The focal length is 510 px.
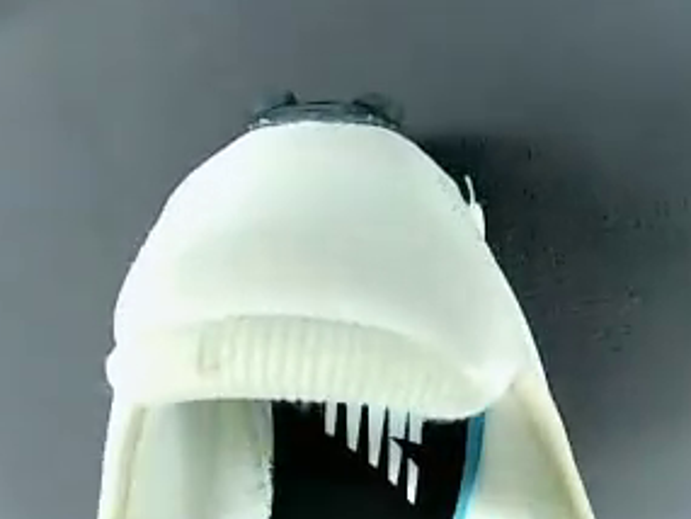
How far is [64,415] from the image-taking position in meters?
0.17

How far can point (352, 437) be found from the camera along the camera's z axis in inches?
5.26

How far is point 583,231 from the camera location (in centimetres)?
15.8

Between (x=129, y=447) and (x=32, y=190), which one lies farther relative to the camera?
(x=32, y=190)

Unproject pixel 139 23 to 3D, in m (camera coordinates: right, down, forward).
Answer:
(-0.069, -0.085, 0.152)

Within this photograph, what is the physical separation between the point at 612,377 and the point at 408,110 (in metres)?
0.12

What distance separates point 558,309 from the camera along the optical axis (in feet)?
0.53

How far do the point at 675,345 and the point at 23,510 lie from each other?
10.97 inches

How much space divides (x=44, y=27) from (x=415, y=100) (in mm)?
136

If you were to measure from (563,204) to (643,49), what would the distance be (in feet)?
0.23

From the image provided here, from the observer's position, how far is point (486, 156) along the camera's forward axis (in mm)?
156

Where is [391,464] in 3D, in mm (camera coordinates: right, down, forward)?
(13, 56, 131)

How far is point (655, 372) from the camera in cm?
16.2

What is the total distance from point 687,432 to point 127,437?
0.656 ft

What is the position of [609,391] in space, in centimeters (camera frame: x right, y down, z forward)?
(9.6, 4.4, 16.3)

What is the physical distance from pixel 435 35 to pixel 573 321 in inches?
4.14

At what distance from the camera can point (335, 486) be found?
13.3cm

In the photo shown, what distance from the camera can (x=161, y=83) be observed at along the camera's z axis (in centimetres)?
15.4

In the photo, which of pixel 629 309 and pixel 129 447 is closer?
pixel 129 447

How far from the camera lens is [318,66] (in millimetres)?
154
